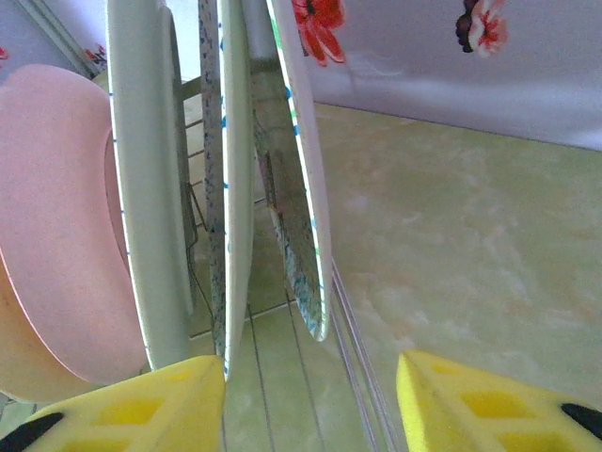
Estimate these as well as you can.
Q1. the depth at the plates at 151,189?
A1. 106 millimetres.

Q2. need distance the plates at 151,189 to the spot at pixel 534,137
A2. 322 millimetres.

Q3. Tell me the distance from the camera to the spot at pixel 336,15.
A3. 332 millimetres.

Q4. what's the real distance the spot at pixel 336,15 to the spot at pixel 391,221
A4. 195 millimetres.

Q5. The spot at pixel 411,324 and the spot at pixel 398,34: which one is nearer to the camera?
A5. The spot at pixel 411,324.

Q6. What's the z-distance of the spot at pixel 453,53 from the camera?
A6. 295 millimetres.

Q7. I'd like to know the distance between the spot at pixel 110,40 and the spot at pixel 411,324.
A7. 233 millimetres.

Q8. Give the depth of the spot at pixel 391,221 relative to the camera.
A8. 307 millimetres.

